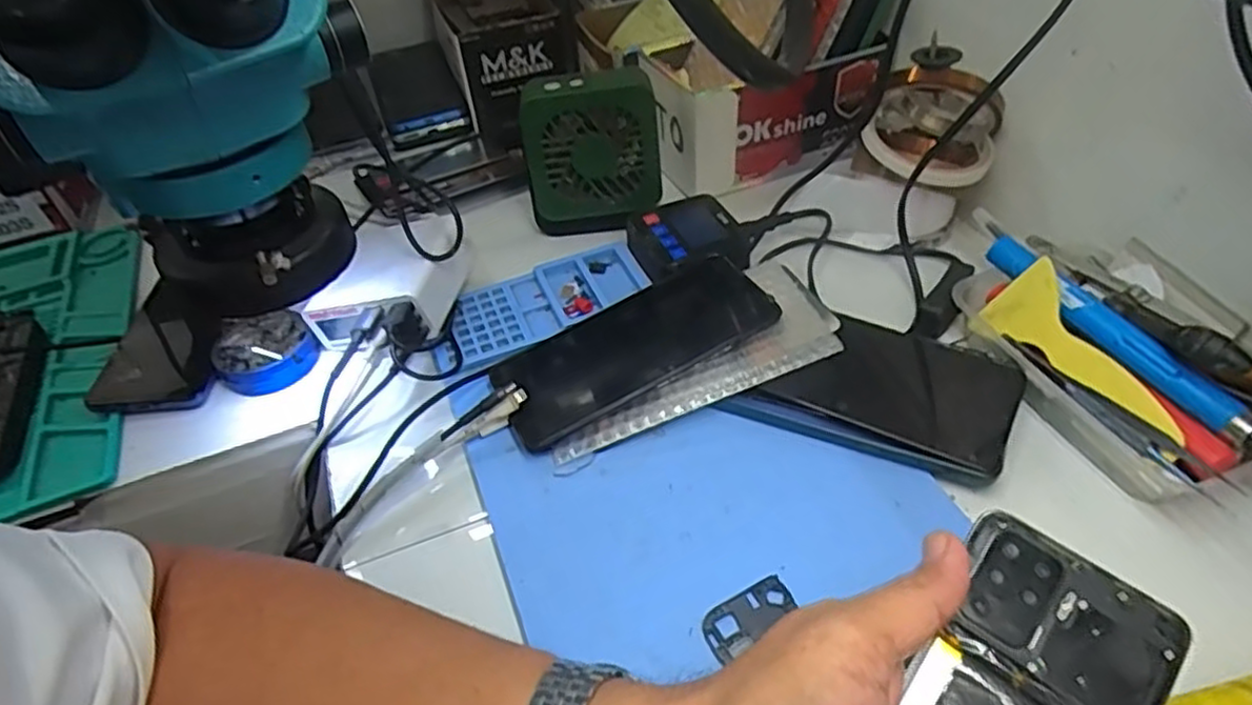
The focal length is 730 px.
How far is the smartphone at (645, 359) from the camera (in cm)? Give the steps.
Edges: (508, 426), (758, 285)
Actual size parallel to the image plane ~ 17.0 cm
Size in pixels = sqrt((758 - 508)**2 + (426 - 285)**2) = 287 px
Distance = focal length * actual size / size in pixels = 730 * 17.0 / 287 = 43.2 cm
